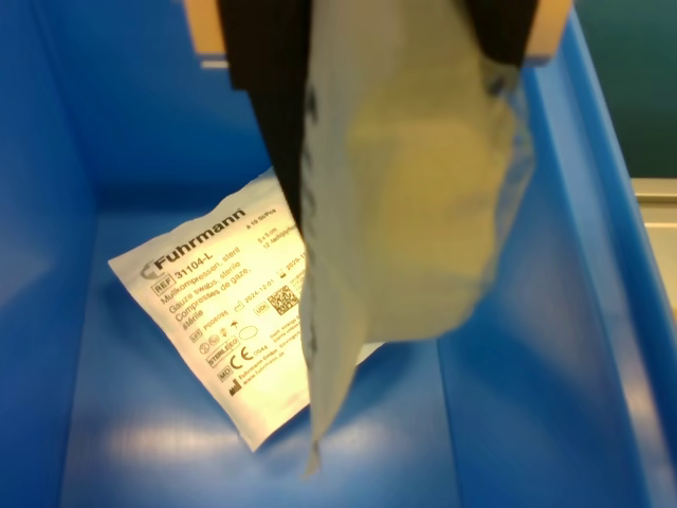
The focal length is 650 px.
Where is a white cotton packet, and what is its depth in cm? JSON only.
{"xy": [219, 280], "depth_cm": 22.6}
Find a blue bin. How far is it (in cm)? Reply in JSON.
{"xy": [542, 404], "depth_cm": 15.9}
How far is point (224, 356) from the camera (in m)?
0.215
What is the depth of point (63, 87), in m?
0.223
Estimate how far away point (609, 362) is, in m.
0.130
